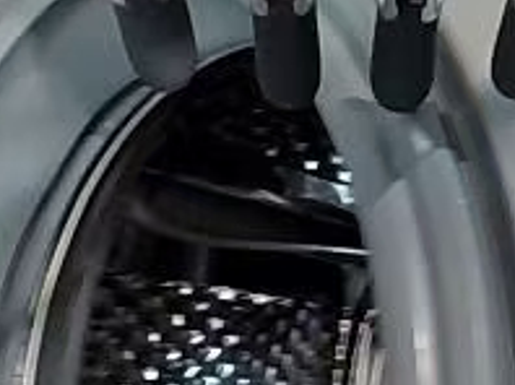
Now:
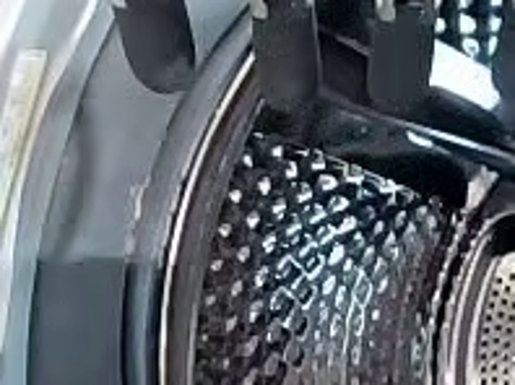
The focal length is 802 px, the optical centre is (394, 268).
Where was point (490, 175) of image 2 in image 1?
[364, 273]
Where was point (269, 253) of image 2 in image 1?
[151, 383]
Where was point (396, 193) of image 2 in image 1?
[272, 303]
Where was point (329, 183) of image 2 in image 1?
[200, 306]
